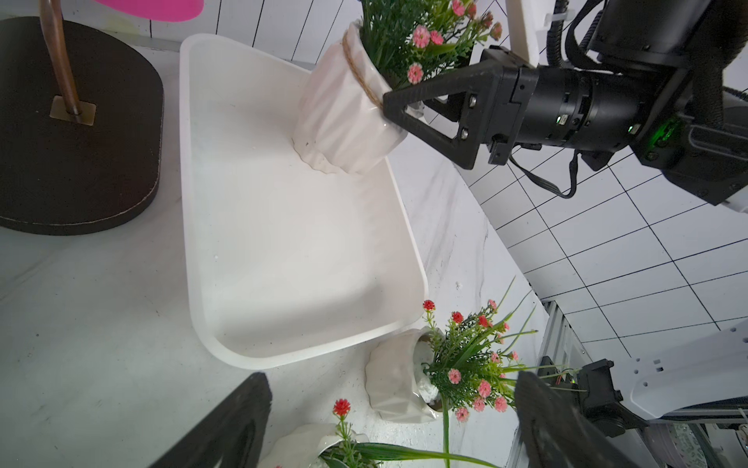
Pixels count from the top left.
How far up or down in the gripper frame must the TCP shift to be aligned with the storage box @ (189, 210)? I need it in cm. Round it.

Up 1 cm.

Is the gripper currently to the right of the storage box, so that it must move left?
A: No B: Yes

B: Yes

Am I, at my fingertips, closer than 11 cm to the potted gypsophila?
A: Yes B: No

B: No

Find the distance between the storage box and the camera.
A: 10 cm B: 21 cm

B: 21 cm

